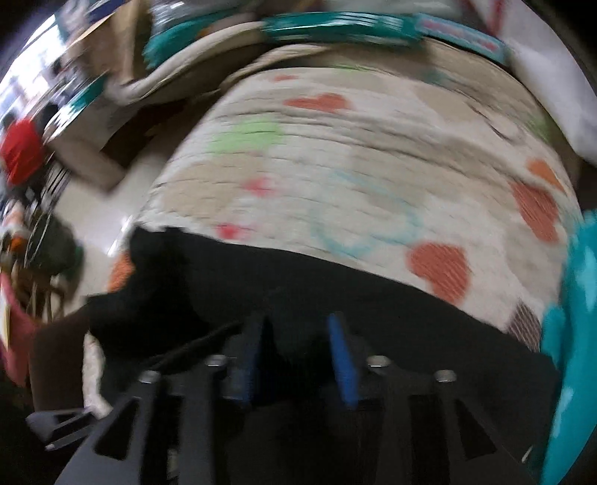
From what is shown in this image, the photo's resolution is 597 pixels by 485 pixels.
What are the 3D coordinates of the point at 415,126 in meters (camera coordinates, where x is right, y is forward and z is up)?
(0.142, 0.211, 0.155)

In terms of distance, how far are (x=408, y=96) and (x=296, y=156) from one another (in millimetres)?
211

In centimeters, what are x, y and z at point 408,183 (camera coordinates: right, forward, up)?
(10.9, 19.4, 7.1)

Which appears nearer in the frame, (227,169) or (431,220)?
(431,220)

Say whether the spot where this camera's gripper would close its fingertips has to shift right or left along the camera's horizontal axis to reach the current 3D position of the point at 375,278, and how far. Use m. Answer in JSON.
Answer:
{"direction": "right", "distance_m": 0.052}

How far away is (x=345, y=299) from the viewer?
13.5 cm

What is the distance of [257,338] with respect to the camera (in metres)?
0.09

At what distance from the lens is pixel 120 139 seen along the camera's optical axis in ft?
2.54

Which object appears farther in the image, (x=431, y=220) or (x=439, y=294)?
(x=431, y=220)

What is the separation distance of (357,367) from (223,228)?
0.17 metres

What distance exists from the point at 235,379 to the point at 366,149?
0.24 metres

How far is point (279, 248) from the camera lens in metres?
0.18

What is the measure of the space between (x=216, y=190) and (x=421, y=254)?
7.90 inches

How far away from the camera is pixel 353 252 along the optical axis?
175 millimetres

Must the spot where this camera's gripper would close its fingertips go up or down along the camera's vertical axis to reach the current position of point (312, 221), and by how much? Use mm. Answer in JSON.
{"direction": "up", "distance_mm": 66}

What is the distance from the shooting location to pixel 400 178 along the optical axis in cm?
19.7

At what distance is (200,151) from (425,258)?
285mm

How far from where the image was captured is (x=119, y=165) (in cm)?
84.1

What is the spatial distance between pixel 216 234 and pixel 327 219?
3.87 inches

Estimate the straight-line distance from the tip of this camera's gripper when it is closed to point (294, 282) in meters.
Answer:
0.02

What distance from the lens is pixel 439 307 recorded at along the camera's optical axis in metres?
0.13

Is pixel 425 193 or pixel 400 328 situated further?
pixel 425 193

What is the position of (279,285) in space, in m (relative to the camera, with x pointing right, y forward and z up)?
(-0.009, 0.131, -0.016)

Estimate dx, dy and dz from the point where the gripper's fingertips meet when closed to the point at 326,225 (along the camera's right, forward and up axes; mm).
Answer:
(25, 58, 63)

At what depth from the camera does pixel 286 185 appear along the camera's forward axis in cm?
20.9

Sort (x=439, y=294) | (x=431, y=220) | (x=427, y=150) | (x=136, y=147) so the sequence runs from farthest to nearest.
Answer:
(x=136, y=147), (x=427, y=150), (x=431, y=220), (x=439, y=294)

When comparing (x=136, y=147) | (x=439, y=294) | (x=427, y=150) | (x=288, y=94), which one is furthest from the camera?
(x=136, y=147)
